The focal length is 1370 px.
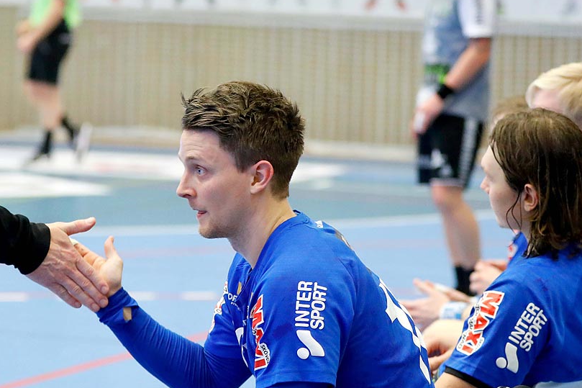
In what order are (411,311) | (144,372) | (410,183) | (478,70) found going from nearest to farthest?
(411,311) < (144,372) < (478,70) < (410,183)

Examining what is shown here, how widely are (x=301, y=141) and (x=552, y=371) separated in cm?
72

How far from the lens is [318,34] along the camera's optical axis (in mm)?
15918

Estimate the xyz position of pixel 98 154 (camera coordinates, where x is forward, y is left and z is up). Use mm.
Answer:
(15472, 2174, 448)

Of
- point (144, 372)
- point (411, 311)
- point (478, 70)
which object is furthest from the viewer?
point (478, 70)

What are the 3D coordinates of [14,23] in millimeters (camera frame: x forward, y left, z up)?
(16732, 3403, 2094)

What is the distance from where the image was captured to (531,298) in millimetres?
2827

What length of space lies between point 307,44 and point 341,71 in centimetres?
51

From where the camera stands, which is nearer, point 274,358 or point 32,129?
point 274,358

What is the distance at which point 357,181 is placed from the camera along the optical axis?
14.0 m

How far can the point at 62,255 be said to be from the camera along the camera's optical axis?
289 centimetres

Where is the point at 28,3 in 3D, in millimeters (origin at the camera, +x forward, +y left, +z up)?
(16632, 3208, 2320)

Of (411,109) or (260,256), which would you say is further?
(411,109)

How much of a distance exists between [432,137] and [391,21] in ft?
27.3

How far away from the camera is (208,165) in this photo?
2570mm

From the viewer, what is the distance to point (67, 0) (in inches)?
520

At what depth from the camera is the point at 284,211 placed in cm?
261

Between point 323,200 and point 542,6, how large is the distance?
4.24 m

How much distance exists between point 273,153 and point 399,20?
43.3ft

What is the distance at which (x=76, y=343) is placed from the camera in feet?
22.0

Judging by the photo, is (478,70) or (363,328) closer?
(363,328)

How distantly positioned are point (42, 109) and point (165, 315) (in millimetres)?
6728

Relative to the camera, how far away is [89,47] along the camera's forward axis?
16.8 meters
